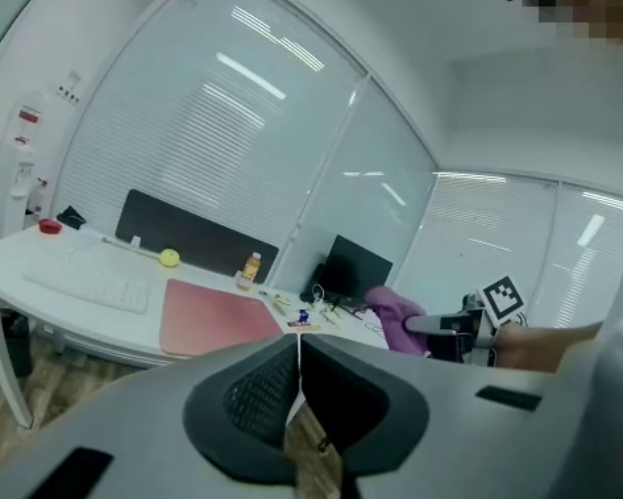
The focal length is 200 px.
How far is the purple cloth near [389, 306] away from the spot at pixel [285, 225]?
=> 834 mm.
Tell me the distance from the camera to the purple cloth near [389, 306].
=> 335 mm.
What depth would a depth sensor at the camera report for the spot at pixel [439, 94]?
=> 1546 mm.
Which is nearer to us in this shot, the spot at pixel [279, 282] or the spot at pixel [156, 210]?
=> The spot at pixel [156, 210].
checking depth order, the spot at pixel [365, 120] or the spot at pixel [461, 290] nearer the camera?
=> The spot at pixel [365, 120].
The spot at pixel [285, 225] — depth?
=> 1086 mm.
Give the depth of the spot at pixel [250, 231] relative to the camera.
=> 988 mm.
